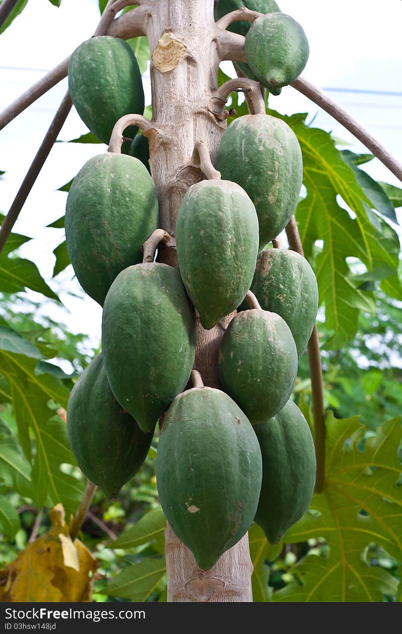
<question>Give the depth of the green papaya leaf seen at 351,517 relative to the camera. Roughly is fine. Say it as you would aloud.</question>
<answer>One hundred ninety-three centimetres</answer>
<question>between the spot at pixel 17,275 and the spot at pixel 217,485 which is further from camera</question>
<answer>The spot at pixel 17,275</answer>
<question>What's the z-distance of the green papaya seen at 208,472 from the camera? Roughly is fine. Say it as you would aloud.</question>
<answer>One hundred nine centimetres</answer>
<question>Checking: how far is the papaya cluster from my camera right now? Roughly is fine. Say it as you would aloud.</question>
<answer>One hundred thirteen centimetres</answer>
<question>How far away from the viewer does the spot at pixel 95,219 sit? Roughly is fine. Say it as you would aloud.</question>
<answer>One hundred eighteen centimetres</answer>
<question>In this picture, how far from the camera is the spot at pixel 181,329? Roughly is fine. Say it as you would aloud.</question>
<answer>One hundred thirteen centimetres</answer>
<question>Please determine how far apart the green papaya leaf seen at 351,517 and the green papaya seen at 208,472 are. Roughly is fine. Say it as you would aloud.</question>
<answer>Ninety-one centimetres</answer>
